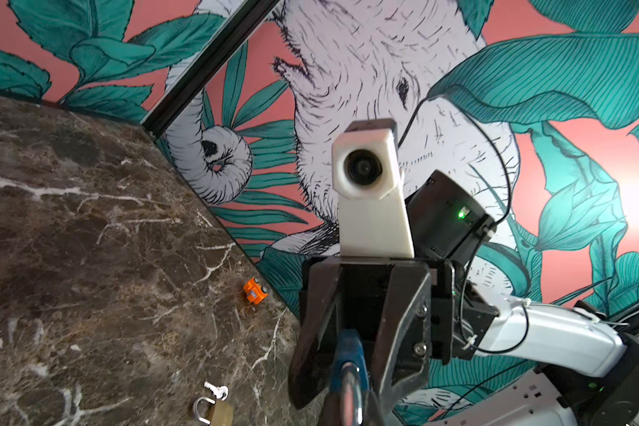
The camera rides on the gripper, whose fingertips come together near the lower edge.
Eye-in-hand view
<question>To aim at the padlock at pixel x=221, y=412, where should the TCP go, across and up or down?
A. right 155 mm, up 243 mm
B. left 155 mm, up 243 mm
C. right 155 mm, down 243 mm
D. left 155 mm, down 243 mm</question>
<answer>D</answer>
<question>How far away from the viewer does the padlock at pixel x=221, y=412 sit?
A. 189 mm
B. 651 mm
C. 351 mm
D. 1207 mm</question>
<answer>C</answer>
